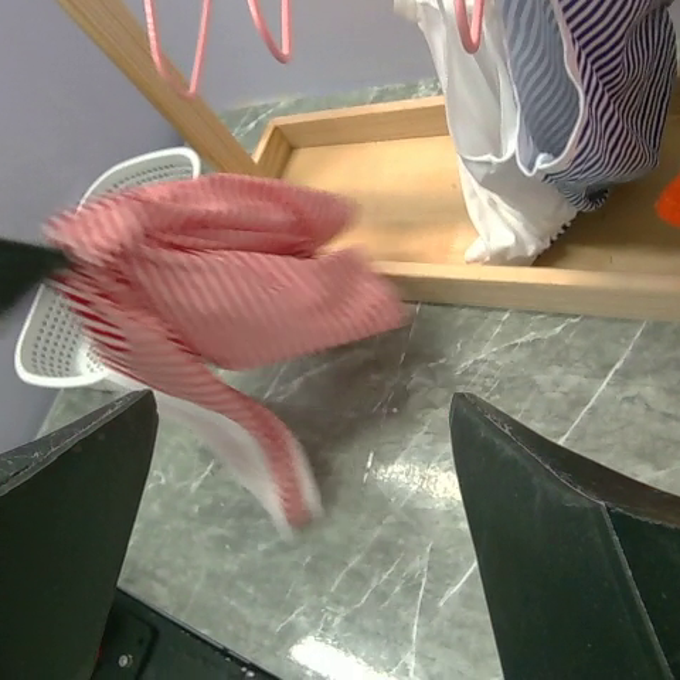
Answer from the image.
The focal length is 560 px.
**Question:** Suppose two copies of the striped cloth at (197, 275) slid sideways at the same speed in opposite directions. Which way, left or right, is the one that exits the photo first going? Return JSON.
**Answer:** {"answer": "left"}

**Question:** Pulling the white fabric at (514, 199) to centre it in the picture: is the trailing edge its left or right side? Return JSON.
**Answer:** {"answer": "right"}

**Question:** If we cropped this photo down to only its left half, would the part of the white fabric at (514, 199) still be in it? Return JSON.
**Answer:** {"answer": "no"}

